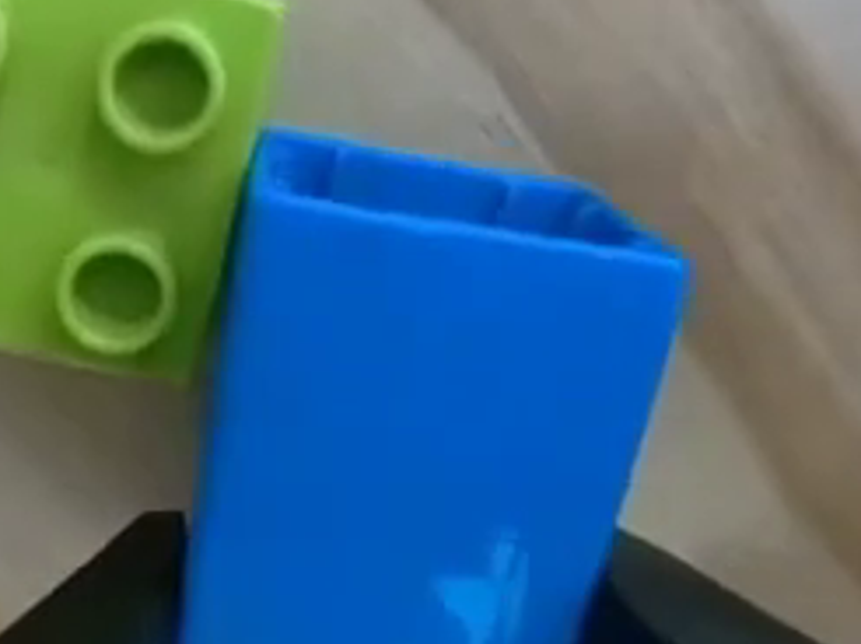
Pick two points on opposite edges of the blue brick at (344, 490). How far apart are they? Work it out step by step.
Real span ≈ 3.1 cm
Edge pixels: (201, 464), (607, 540)
Span in pixels = √((607 − 201)² + (540 − 464)²) = 413 px
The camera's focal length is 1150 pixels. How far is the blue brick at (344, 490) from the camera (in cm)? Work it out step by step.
Depth = focal length × real span ÷ span in pixels = 1150 × 3.1 ÷ 413 = 8.6 cm
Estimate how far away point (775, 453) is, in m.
0.122
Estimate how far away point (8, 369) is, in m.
0.116
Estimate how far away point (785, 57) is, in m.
0.109
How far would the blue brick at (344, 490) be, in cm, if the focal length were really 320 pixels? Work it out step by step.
Depth = focal length × real span ÷ span in pixels = 320 × 3.1 ÷ 413 = 2.4 cm
